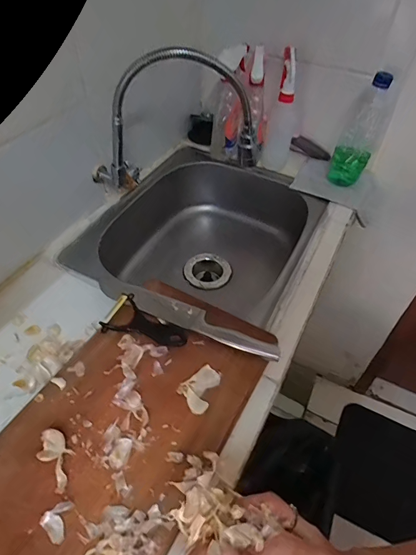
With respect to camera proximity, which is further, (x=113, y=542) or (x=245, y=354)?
(x=245, y=354)

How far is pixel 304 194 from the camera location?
32.03 inches

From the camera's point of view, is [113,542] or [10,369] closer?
[113,542]

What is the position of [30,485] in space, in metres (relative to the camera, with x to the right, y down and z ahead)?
(-0.185, 0.217, 0.388)

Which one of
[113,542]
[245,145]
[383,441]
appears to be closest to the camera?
[113,542]

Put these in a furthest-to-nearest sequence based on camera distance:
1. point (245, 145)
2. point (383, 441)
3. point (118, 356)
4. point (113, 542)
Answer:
point (383, 441)
point (245, 145)
point (118, 356)
point (113, 542)

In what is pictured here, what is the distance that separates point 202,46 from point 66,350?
71.4 centimetres

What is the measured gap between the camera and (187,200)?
3.090 feet

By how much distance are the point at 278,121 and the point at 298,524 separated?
0.78m

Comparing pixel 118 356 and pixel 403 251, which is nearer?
pixel 118 356

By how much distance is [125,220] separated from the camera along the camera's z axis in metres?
0.95

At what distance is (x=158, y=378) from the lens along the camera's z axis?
47.7 centimetres

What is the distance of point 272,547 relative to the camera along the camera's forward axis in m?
0.27

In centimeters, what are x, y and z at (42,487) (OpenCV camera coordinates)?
(-17.2, 21.8, 38.8)

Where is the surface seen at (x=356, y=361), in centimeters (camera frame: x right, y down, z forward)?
(57.7, 32.6, 144.1)

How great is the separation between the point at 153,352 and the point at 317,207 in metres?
0.49

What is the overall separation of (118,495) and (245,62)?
80.4 cm

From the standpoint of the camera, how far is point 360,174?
2.633ft

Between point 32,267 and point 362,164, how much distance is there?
2.209 ft

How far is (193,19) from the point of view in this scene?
0.80 metres

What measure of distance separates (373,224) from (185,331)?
0.65m

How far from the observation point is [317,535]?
0.31 m

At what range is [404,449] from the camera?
1367mm
